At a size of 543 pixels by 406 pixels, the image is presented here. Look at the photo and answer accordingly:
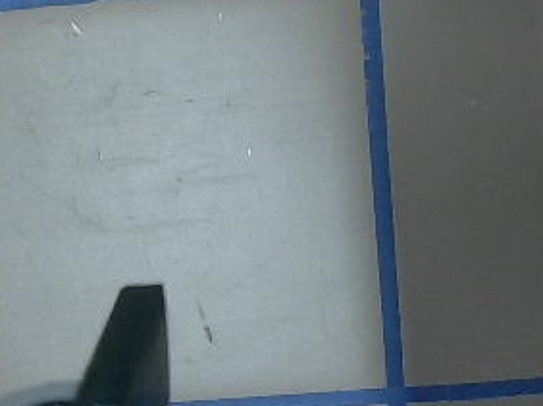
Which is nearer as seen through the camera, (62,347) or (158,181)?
(158,181)

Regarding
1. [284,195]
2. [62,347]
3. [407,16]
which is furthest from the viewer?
[62,347]

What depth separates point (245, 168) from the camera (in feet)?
1.591

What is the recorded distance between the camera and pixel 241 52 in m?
0.466

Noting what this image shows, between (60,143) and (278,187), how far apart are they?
11.9 cm

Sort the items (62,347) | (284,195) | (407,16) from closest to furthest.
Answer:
(407,16)
(284,195)
(62,347)

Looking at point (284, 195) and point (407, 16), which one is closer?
point (407, 16)

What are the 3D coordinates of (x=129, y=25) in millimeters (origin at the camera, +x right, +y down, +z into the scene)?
(-74, -92, 466)

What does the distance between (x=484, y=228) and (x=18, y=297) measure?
0.260 metres

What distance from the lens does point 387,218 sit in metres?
0.489

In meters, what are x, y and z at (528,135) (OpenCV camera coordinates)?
(0.135, -0.035, 0.471)

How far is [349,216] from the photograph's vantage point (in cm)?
49.0

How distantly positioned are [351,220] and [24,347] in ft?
0.651

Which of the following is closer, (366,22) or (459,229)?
(366,22)

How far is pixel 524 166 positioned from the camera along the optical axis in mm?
476

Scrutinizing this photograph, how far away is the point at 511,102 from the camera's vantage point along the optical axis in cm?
46.6

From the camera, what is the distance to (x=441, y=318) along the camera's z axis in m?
0.504

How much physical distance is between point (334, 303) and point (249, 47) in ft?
0.488

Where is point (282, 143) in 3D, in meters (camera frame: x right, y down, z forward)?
(0.006, -0.032, 0.480)

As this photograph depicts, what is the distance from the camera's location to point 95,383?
0.122 meters

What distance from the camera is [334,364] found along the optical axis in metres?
0.516

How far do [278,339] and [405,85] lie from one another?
6.25 inches

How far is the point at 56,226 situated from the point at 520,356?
26.6 centimetres
